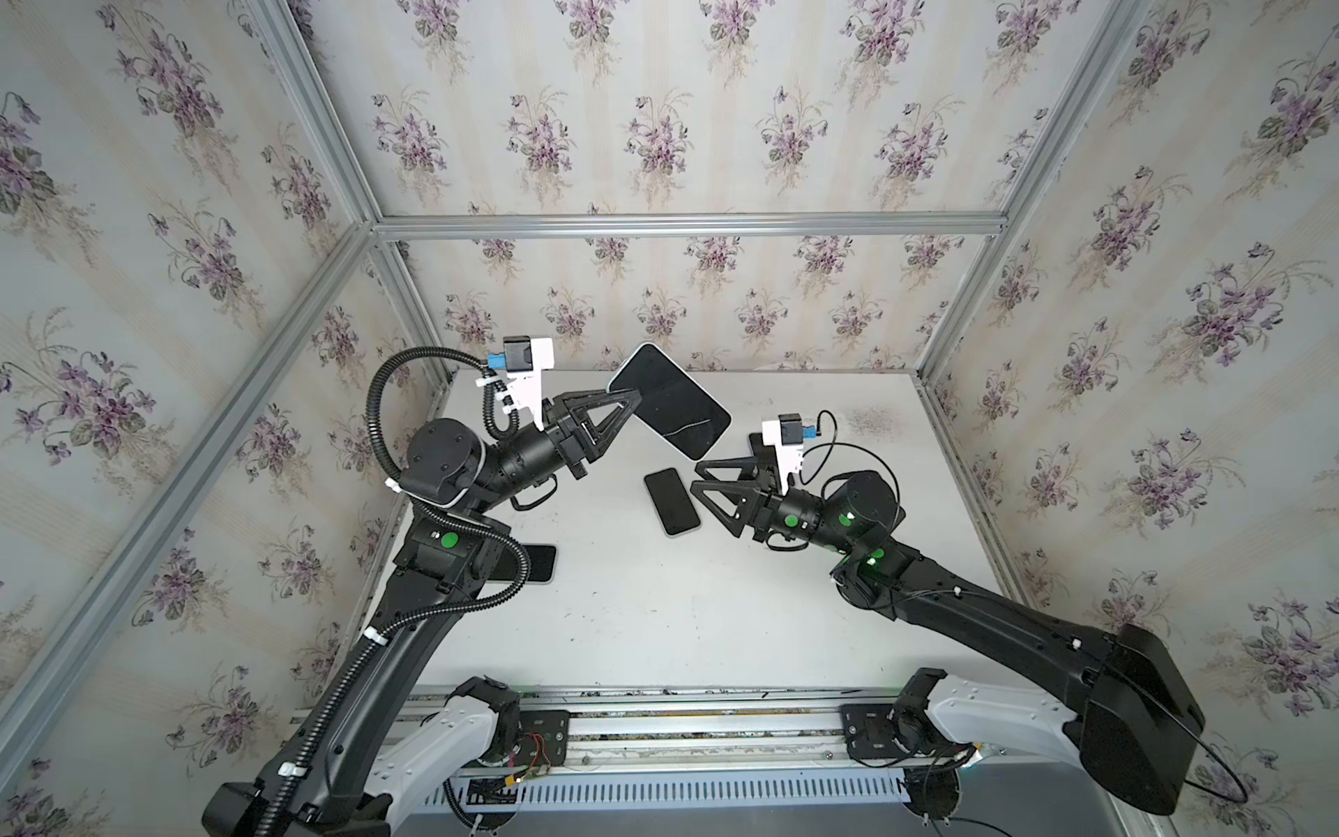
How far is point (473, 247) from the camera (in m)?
1.07
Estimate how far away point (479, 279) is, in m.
1.11
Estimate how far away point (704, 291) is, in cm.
114.5
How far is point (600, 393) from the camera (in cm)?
54.2
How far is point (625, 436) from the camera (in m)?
0.54
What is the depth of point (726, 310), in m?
1.19
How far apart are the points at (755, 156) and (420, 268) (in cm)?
73.6
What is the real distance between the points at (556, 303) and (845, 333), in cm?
68.5
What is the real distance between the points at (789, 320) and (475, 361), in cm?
86.8
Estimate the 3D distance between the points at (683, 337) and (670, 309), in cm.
7.8
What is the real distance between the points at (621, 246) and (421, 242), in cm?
41.6
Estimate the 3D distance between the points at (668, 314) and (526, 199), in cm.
38.3
